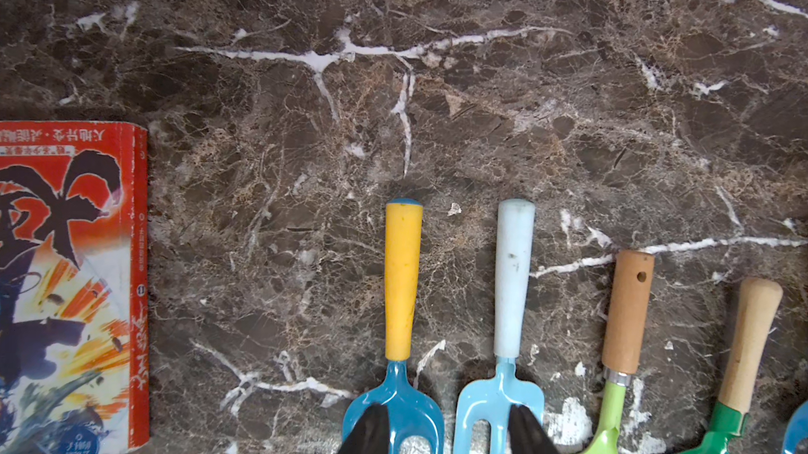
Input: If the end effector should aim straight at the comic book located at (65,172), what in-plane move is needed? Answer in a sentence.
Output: The end effector points straight at the comic book after shifting 0.250 metres left and 0.025 metres up.
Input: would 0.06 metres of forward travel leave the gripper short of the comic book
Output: yes
